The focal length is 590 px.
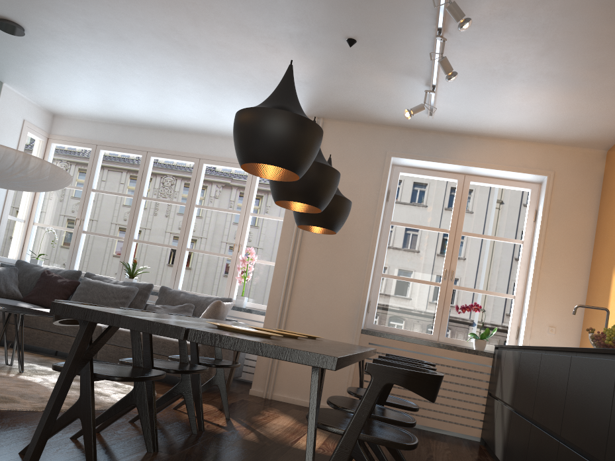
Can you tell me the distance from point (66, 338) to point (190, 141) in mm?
2877

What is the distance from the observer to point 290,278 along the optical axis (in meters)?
5.62

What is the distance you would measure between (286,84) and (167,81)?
331 cm

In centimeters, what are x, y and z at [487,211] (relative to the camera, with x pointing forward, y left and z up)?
(5527, -1685, 177)

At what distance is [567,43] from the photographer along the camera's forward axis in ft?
12.4

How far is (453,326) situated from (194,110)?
166 ft

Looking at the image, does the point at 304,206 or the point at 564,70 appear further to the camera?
the point at 564,70

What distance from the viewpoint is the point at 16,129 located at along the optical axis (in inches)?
273

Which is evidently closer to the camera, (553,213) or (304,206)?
(304,206)

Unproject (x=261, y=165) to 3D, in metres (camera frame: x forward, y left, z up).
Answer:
(2.85, 0.22, 0.31)

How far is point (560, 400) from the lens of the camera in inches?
110

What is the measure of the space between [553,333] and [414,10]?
3.08 m

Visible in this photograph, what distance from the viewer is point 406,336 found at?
5.61 m

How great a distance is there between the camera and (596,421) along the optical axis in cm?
224

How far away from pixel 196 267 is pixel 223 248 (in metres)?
3.58

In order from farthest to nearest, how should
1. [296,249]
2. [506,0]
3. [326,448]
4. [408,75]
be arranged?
[296,249] > [408,75] > [326,448] > [506,0]

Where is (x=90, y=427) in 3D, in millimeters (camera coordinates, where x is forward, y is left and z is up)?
(2326, 885, -803)

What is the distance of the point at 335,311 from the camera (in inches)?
218

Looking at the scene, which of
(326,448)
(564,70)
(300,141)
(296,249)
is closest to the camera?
(300,141)

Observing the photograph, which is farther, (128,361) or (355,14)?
(355,14)

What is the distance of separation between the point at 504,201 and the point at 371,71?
51.0 metres

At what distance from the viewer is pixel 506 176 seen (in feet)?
18.6

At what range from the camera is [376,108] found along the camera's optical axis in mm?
5393
